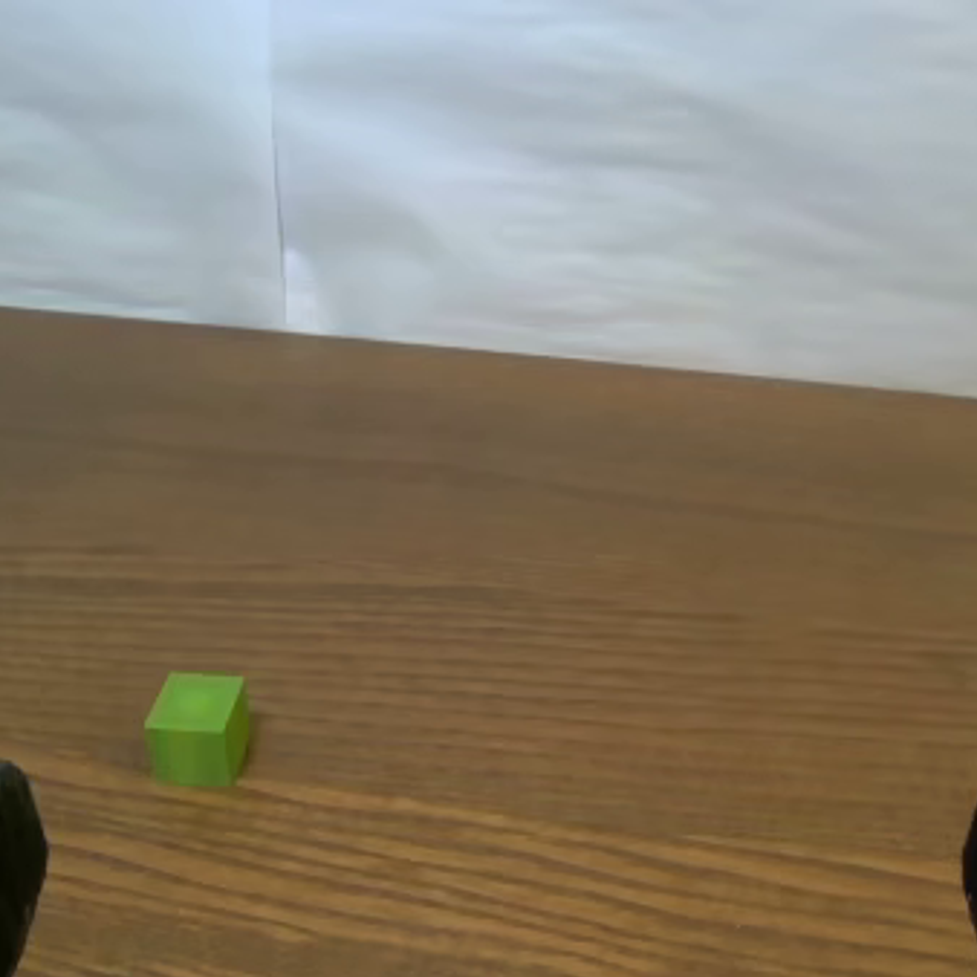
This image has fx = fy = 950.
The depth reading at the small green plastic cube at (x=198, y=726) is 306 mm.
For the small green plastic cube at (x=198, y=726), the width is 33 mm.
